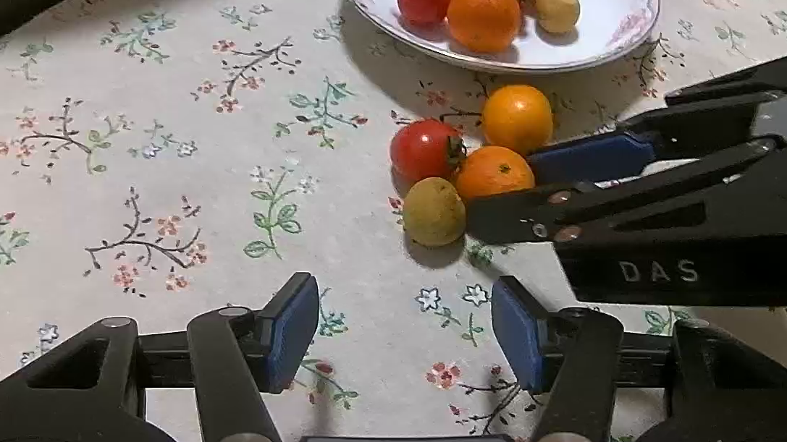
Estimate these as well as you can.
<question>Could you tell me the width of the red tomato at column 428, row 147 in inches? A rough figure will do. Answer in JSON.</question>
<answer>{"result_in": 1}</answer>
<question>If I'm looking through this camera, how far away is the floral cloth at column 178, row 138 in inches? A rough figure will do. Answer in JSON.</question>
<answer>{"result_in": 9}</answer>
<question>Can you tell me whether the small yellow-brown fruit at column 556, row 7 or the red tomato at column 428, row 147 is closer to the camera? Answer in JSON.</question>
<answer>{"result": "red tomato"}</answer>
